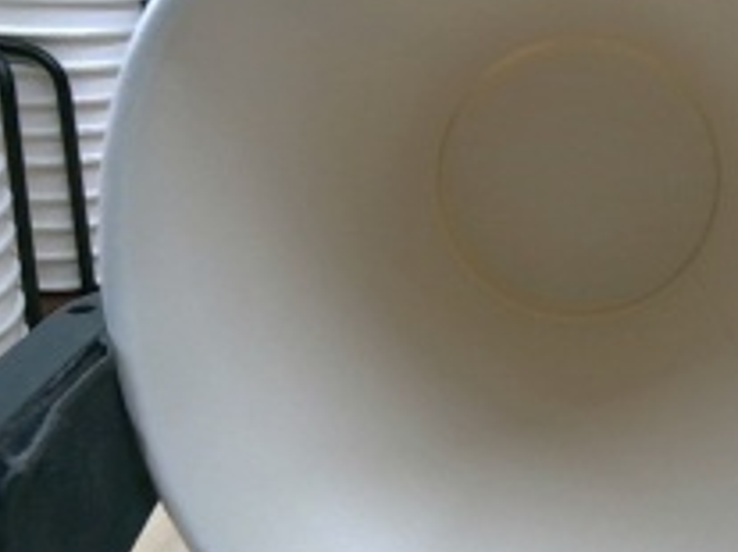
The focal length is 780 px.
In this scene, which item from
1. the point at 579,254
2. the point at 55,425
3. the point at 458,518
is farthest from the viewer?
the point at 579,254

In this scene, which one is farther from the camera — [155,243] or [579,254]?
[579,254]

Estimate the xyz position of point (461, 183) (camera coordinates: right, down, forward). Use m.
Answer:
(0.015, -0.015, 0.125)

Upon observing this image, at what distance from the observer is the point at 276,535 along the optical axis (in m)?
0.08

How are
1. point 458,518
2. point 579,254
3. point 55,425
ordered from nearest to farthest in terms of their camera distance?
point 55,425 < point 458,518 < point 579,254

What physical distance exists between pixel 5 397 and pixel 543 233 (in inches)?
3.28

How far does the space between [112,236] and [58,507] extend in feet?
0.08

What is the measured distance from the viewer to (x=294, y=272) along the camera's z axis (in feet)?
0.31

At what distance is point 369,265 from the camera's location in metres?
0.11

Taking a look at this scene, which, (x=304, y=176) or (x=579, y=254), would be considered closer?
(x=304, y=176)

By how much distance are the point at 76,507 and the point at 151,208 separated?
0.091 ft

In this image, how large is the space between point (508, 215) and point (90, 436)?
0.246 feet

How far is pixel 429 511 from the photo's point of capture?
89mm

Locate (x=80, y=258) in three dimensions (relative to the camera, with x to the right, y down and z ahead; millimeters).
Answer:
(-131, -8, 365)

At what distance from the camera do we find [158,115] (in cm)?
7.0

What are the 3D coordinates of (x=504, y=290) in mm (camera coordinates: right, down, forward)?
(24, 2, 134)

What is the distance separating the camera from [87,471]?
73 millimetres

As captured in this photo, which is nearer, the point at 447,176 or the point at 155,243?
the point at 155,243

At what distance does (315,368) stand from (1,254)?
0.25m

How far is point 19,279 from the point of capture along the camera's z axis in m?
0.33

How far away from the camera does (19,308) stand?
325 millimetres

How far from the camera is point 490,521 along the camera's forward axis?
3.49 inches
